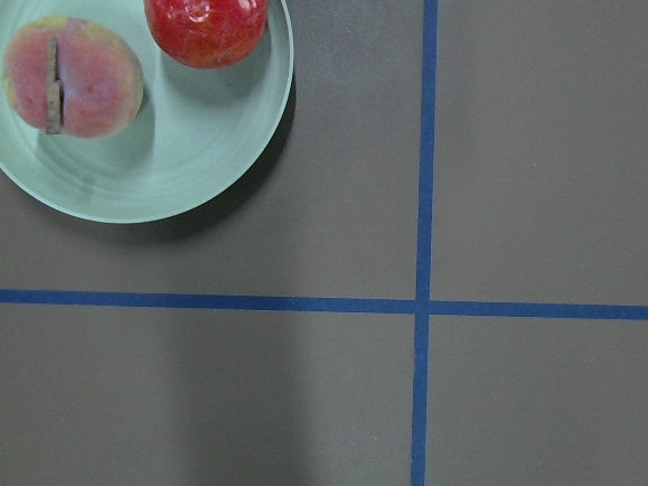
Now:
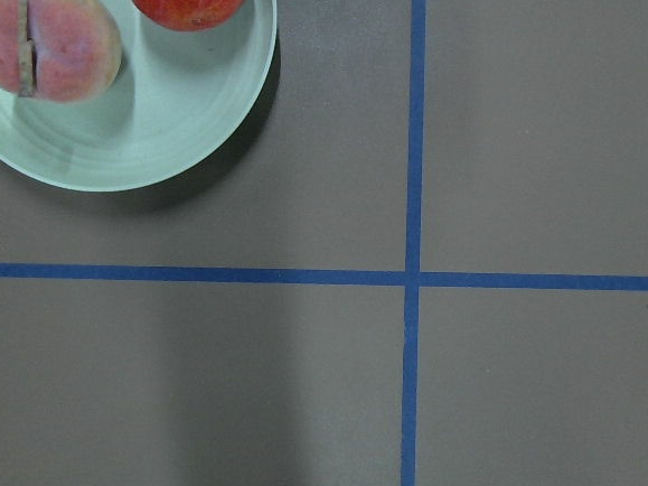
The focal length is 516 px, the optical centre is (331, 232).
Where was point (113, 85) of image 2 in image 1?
[135, 120]
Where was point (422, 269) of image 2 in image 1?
[432, 297]
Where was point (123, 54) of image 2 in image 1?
[145, 90]
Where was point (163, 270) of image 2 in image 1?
[181, 297]
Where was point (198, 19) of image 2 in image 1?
[218, 59]
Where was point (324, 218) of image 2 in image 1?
[336, 248]
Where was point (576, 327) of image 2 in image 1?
[583, 355]
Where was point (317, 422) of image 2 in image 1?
[329, 447]
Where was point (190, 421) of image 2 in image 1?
[205, 445]
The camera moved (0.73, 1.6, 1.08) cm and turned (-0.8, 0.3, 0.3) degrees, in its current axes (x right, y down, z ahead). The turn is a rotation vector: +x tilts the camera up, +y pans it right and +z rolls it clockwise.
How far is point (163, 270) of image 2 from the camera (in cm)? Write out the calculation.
In image 1: (181, 297)
Lens distortion: small
Corrected for the turn = (181, 297) rotated by (0.8, -0.3, -0.3) degrees = (179, 291)
Parallax in y = 291 − 270 = 21 px
Pixels from centre = 291 − 232 = 59 px
Depth = (focal length × move down − pixels from centre × move ahead) ÷ parallax = (516 × 1.6 − 59 × 1.08) ÷ 21 = (825.6 − 63.72) ÷ 21 = 761.88 ÷ 21 = 36.3 cm
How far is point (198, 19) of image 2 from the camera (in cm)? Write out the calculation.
In image 1: (218, 59)
Lens distortion: small
Corrected for the turn = (218, 59) rotated by (0.8, -0.3, -0.3) degrees = (214, 51)
Parallax in y = 51 − 19 = 32 px
Pixels from centre = 51 − 232 = -181 px
Depth = (focal length × move down − pixels from centre × move ahead) ÷ parallax = (516 × 1.6 − (-181) × 1.08) ÷ 32 = (825.6 − (-195.48)) ÷ 32 = 1021.08 ÷ 32 = 31.9 cm
